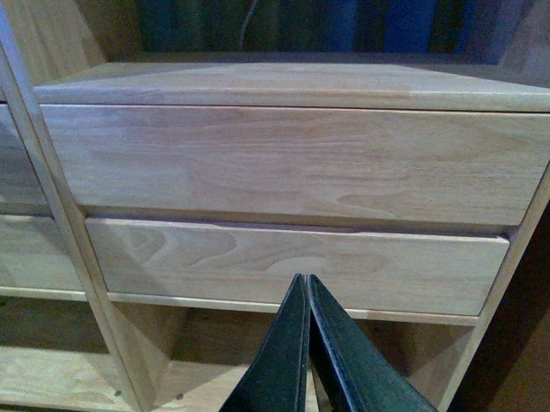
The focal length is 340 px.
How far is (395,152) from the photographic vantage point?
357 mm

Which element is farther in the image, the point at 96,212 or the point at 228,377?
the point at 228,377

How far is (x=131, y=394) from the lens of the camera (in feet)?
2.254

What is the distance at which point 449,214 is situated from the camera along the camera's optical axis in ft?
1.287

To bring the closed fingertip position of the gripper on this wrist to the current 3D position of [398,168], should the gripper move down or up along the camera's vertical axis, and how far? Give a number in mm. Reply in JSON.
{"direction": "up", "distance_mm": 67}

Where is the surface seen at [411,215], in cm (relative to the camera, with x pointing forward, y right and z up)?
(39.8, 15.8, -0.6)

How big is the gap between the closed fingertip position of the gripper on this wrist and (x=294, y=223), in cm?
33.5

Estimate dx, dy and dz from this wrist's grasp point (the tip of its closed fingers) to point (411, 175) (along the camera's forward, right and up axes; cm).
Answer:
(27.0, 14.0, 6.0)

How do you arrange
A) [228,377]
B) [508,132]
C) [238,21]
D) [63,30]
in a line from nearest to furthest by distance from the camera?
[508,132], [63,30], [238,21], [228,377]

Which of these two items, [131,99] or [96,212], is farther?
[96,212]

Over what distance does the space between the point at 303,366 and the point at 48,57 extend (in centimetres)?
46.8

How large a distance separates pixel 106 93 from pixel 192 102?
0.309 ft

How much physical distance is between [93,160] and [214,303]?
0.860 ft

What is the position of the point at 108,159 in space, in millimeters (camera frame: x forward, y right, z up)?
(397, -194, 59)

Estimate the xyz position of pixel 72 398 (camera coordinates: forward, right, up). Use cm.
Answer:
(79.4, -47.4, -44.3)

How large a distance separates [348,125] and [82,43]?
373mm

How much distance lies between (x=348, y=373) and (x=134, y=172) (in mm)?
392

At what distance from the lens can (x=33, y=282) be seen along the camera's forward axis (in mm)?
541

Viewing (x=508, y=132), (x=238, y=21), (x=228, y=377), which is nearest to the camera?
(x=508, y=132)

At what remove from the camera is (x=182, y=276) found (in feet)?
1.628

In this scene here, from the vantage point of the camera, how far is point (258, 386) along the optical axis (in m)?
0.060

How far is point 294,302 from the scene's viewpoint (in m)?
0.083

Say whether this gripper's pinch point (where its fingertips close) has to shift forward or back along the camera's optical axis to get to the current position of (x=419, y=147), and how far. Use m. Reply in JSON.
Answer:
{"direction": "forward", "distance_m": 0.251}

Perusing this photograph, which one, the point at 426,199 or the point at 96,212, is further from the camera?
the point at 96,212

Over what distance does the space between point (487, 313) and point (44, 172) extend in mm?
620

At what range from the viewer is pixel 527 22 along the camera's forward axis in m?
0.391

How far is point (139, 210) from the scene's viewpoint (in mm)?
445
